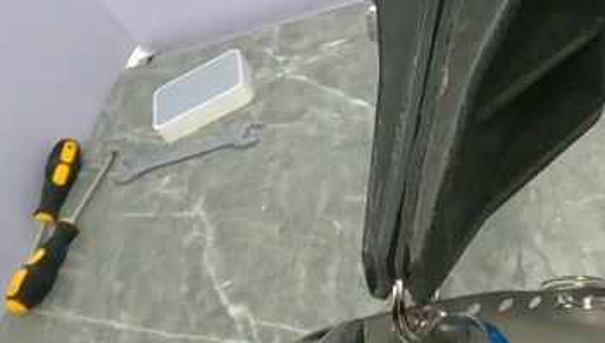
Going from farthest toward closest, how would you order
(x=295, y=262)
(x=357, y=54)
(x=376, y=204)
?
(x=357, y=54), (x=295, y=262), (x=376, y=204)

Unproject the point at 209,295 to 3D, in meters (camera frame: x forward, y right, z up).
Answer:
(0.623, -0.074, -0.102)

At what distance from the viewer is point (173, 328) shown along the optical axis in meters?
0.620

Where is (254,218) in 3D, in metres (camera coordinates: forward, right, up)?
(0.660, -0.039, -0.041)

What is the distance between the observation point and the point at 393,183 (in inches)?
5.68

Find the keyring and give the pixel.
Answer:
(573, 297)

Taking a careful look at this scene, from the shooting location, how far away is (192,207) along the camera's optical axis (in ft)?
2.341

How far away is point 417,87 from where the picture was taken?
0.477ft

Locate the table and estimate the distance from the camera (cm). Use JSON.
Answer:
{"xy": [228, 233], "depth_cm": 66.4}

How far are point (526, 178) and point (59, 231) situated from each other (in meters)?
0.661

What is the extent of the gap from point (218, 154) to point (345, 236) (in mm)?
204

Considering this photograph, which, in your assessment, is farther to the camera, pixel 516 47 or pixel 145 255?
pixel 145 255

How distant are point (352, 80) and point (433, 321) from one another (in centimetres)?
58.1

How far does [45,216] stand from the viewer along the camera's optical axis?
0.796 m

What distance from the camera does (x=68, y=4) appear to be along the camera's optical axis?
36.06 inches

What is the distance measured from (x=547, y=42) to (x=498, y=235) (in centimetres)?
37.0

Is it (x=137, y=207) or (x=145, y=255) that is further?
(x=137, y=207)

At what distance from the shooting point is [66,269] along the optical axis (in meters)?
0.744

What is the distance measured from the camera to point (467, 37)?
0.461 feet
